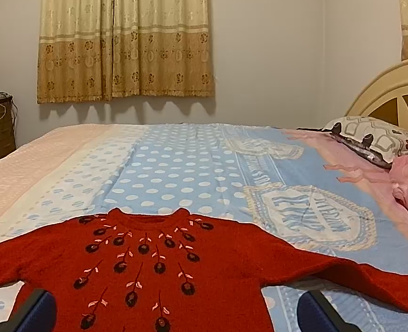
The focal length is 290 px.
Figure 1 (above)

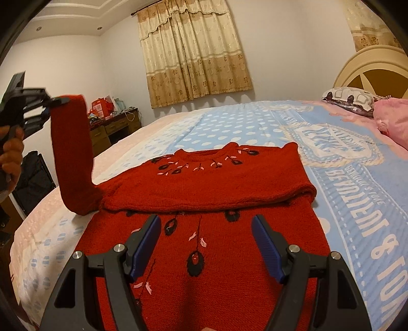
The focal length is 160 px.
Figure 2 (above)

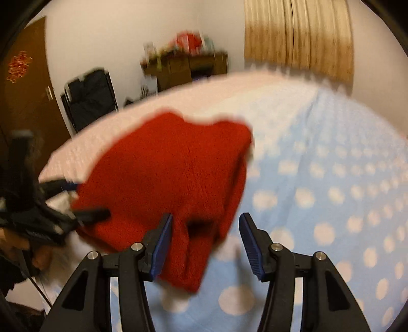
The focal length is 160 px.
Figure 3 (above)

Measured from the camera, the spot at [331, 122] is 1 foot away.
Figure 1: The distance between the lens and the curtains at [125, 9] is 7 feet.
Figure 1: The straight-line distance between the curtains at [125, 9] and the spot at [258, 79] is 4 feet.
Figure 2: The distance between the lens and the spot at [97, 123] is 5 feet.
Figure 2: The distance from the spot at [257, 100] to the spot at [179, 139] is 6 feet.
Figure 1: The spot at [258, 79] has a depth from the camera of 8 feet.
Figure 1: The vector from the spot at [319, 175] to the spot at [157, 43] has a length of 6 feet.
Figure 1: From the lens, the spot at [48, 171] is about 3 feet away.
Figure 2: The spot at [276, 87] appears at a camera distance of 6 feet.
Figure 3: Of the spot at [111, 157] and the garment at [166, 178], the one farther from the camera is the spot at [111, 157].
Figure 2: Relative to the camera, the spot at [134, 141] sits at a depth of 2 feet.
